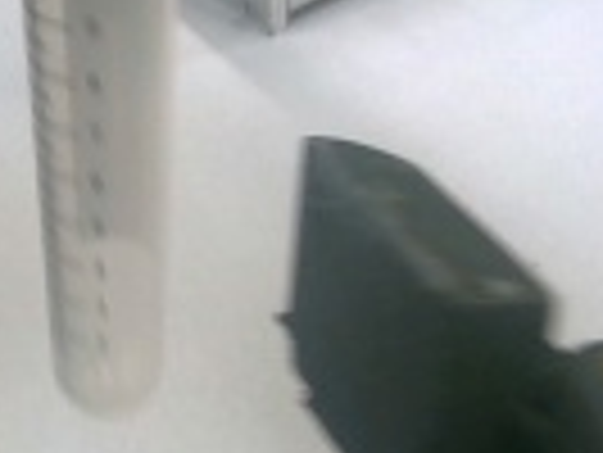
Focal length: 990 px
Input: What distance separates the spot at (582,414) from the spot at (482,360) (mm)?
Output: approx. 9 millimeters
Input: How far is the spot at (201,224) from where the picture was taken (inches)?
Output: approx. 11 inches
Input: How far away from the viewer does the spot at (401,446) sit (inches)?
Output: approx. 3 inches
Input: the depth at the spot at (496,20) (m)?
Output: approx. 0.35 meters
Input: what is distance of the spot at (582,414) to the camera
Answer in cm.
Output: approx. 8 centimeters
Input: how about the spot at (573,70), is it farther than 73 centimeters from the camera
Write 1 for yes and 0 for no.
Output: 0
